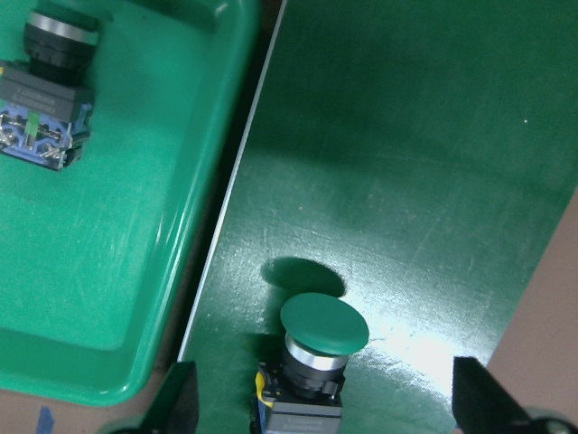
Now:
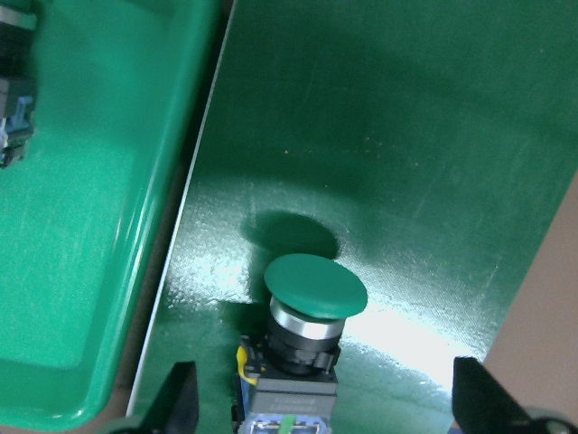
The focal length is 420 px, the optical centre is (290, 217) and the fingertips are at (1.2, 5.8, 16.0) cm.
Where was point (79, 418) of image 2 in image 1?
[123, 393]
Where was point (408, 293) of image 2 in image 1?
[406, 326]
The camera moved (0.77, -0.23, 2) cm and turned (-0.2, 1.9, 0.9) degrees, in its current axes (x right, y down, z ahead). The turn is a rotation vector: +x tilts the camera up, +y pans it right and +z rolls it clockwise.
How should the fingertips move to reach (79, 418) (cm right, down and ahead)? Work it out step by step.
Match in image 1: (123, 393)
Lens distortion: small
With the camera's turn undone = (123, 393) rotated by (0.2, -1.9, -0.9) degrees = (110, 396)
Shift in x = 110 - 79 = 31 px
Pixels from centre = 110 - 290 = -180 px
Depth = (focal length · move right - pixels from centre · move ahead) / shift = (420 · 0.77 - (-180) · 2) / 31 = (323.4 - (-360)) / 31 = 683.4 / 31 = 22.0 cm
Right of the camera = (x - centre x) · depth / focal length = (79 - 290) · 22.0 / 420 = -11.1 cm
Down from the camera = (y - centre y) · depth / focal length = (418 - 217) · 22.0 / 420 = 10.5 cm
From the fingertips = (right, down, depth) - fingertips = (-11.1, 10.5, 22.0) - (1.2, 5.8, 16.0) = (-12.3, 4.7, 6.0) cm
Would closing now pinch that exact spot? no
